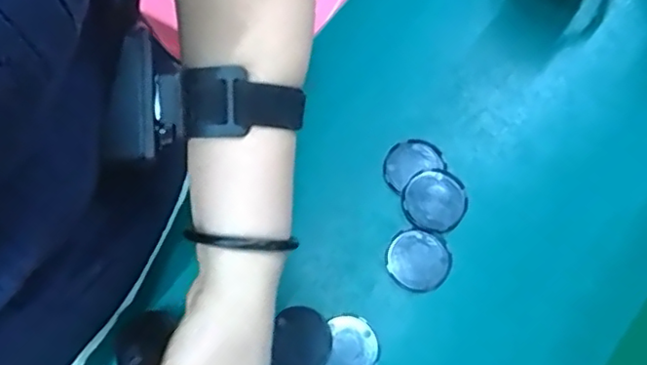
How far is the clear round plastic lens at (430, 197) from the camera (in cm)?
49.1
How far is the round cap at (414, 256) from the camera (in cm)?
48.3
